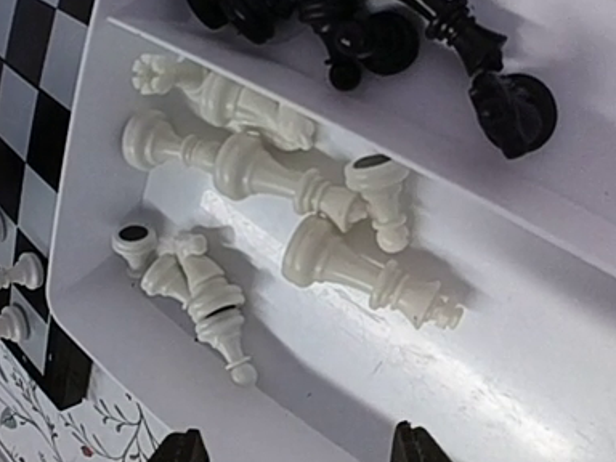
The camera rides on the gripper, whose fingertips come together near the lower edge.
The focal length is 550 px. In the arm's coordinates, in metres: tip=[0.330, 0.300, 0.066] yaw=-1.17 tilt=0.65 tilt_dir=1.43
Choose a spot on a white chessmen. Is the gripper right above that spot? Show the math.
White chessmen: at (320, 257)
Going straight down, the gripper lands at: (409, 346)
Offset right in the image ~ -0.019 m
Offset up in the image ~ 0.027 m
Image right, in the arm's axes = (cos(yaw), sin(yaw)) = (cos(-1.17), sin(-1.17)) = (0.390, -0.921)
Image up, in the arm's axes = (-sin(yaw), cos(yaw)) = (0.921, 0.390)
Move = offset right * image right + offset up * image up = -0.019 * (0.390, -0.921) + 0.027 * (0.921, 0.390) = (0.017, 0.028) m
Goal = tip + move = (0.330, 0.300) + (0.017, 0.028) = (0.347, 0.328) m
Distance to move = sqrt(0.017**2 + 0.028**2) = 0.033 m
Lined up (within 0.02 m)? 0.033 >= 0.02, so no
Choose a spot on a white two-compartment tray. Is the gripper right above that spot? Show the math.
White two-compartment tray: at (608, 393)
Going straight down, the gripper lands at: (409, 346)
Offset right in the image ~ 0.054 m
Offset up in the image ~ -0.006 m
Image right, in the arm's axes = (cos(yaw), sin(yaw)) = (cos(-1.17), sin(-1.17)) = (0.390, -0.921)
Image up, in the arm's axes = (-sin(yaw), cos(yaw)) = (0.921, 0.390)
Move = offset right * image right + offset up * image up = 0.054 * (0.390, -0.921) + (-0.006) * (0.921, 0.390) = (0.016, -0.052) m
Goal = tip + move = (0.330, 0.300) + (0.016, -0.052) = (0.346, 0.248) m
Distance to move = sqrt(0.016**2 + (-0.052)**2) = 0.054 m
Lined up (within 0.02 m)? 0.054 >= 0.02, so no
